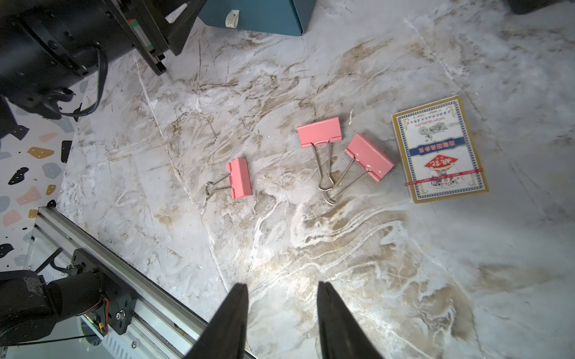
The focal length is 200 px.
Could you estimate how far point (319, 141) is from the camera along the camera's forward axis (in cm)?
24.9

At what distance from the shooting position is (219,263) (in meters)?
0.294

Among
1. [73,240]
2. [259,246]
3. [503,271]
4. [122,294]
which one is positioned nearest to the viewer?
[503,271]

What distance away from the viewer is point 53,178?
51.8 centimetres

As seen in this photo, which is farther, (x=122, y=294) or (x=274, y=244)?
(x=122, y=294)

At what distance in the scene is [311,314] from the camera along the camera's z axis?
0.239 m

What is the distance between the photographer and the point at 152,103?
0.382m

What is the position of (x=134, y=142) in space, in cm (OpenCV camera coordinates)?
(-29.0, -6.5, 39.1)

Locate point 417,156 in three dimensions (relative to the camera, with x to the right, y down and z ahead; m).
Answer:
(0.132, -0.020, 0.198)

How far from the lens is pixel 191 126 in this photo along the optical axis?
13.36 inches

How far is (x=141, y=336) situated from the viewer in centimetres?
33.3

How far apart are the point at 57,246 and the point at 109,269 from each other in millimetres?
197

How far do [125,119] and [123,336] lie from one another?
1.226ft

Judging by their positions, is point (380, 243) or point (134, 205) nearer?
point (380, 243)

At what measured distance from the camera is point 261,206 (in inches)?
10.91

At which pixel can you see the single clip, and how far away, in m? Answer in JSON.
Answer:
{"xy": [241, 178], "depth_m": 0.272}

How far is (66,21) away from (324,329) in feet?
0.878

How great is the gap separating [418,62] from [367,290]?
240mm

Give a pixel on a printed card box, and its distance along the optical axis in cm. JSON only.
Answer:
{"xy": [439, 152], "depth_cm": 19.2}
